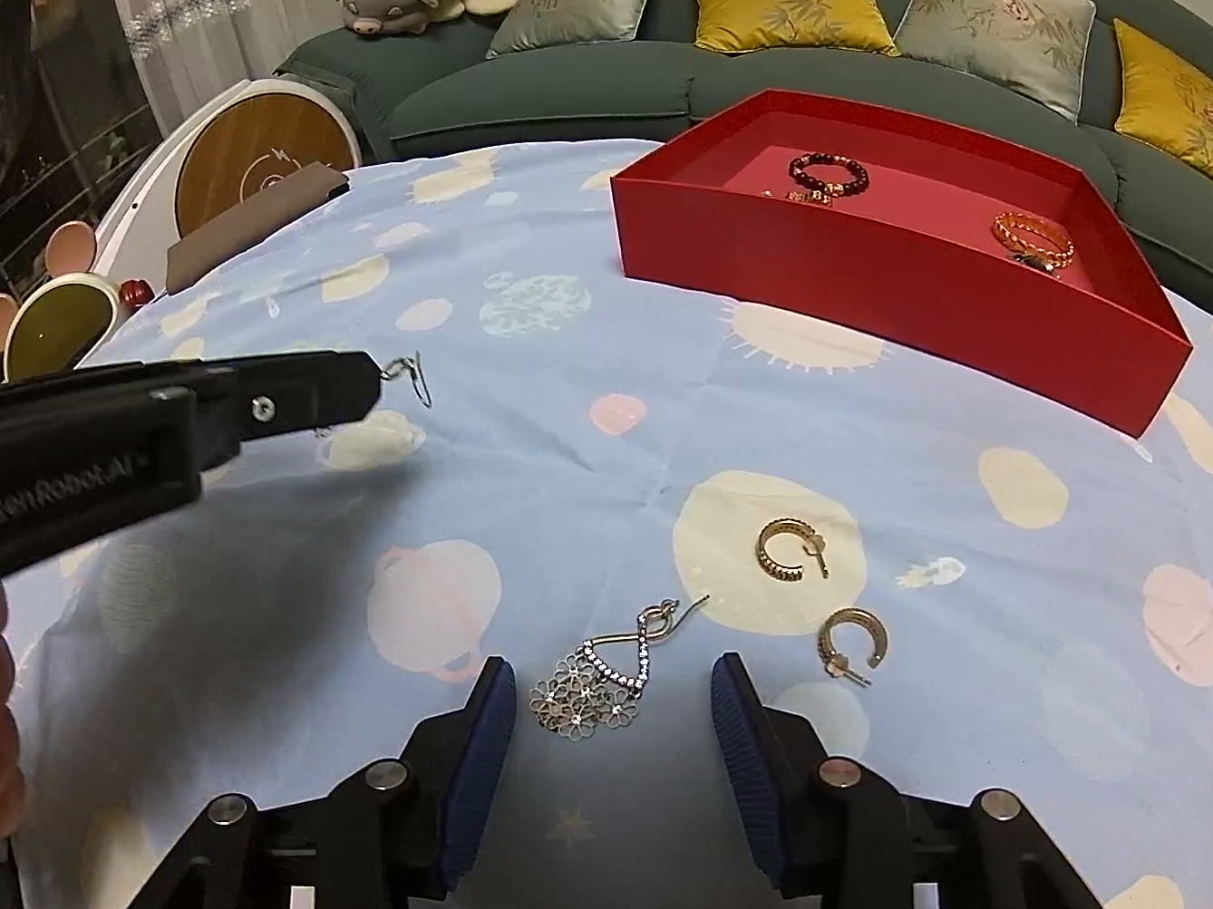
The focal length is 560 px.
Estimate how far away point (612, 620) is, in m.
0.139
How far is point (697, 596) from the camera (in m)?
0.139
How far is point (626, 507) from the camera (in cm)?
16.0
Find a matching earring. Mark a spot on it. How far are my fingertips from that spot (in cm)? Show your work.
Where the fingertips would meet: pixel (614, 675), depth ≈ 12.9 cm
Matching earring: pixel (601, 687), depth ≈ 12.9 cm
Forward = object depth - fingertip depth = 12.9 - 12.9 = 0.0 cm
Right of the fingertips ≈ -0.3 cm
Down from the fingertips ≈ 0.3 cm
Total distance = √(forward² + right² + down²) = √(0.0² + (-0.3)² + 0.3²) = 0.4 cm
